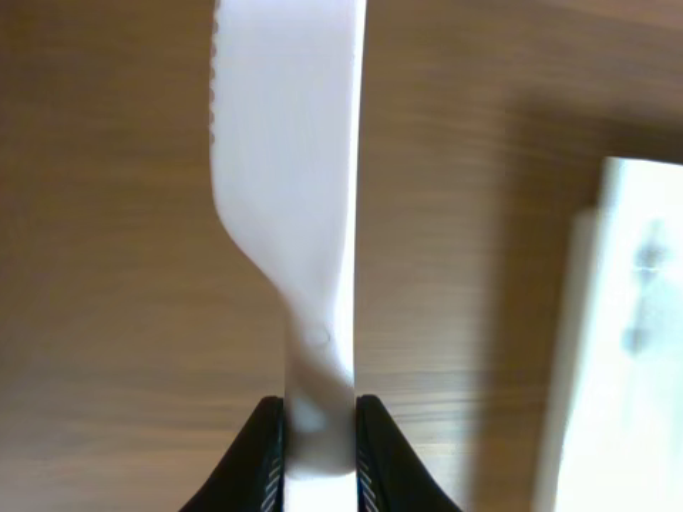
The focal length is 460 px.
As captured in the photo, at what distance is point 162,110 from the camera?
0.231 metres

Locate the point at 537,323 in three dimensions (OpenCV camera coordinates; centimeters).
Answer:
(13.0, 4.5, 31.0)

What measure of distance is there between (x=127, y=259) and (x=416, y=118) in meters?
0.177

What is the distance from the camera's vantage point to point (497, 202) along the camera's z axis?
29.0cm

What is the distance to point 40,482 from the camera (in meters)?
0.236

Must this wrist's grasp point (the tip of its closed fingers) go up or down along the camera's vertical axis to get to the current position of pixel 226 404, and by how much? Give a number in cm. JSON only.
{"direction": "down", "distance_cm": 5.0}

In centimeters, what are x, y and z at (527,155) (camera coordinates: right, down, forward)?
(11.6, -6.3, 29.2)

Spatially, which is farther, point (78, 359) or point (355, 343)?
point (355, 343)

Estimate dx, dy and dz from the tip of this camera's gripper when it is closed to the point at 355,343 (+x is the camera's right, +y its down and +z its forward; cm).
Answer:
(1.2, 1.8, 18.1)

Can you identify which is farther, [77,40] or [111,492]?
[111,492]

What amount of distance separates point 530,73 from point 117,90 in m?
0.236

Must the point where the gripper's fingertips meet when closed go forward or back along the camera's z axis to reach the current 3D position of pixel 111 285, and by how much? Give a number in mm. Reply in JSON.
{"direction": "forward", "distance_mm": 139}

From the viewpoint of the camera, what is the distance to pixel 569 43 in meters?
0.289

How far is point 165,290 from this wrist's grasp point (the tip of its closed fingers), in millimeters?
172

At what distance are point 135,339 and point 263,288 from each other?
0.073 m

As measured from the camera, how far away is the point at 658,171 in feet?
0.855

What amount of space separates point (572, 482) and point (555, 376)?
0.285ft

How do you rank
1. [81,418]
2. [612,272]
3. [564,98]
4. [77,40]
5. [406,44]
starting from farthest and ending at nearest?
[612,272] → [564,98] → [406,44] → [81,418] → [77,40]

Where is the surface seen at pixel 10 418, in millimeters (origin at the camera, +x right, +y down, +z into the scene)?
(-170, 84, 228)

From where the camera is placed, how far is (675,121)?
12.55 inches

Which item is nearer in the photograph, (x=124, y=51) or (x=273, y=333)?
(x=124, y=51)

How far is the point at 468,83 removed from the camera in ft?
0.901

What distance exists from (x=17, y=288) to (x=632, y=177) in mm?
327

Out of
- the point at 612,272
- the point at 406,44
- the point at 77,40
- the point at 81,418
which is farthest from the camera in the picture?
the point at 612,272

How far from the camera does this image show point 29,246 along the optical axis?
0.222 meters

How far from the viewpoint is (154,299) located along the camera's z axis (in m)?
0.240

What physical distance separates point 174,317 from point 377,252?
120 millimetres
